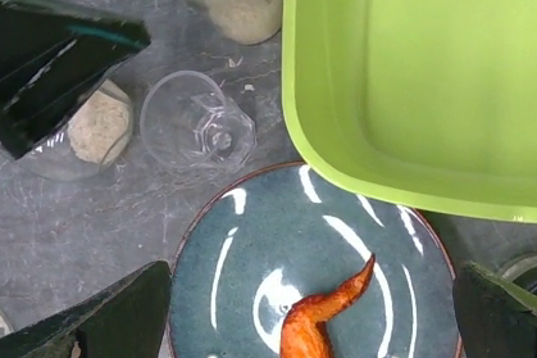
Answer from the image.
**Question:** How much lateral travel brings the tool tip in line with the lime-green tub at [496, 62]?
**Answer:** Right 127 mm.

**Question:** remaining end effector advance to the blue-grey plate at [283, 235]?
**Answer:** Around 141 mm.

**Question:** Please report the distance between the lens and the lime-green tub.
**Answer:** Around 340 mm.

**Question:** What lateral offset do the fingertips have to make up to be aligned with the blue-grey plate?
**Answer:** Left 20 mm.

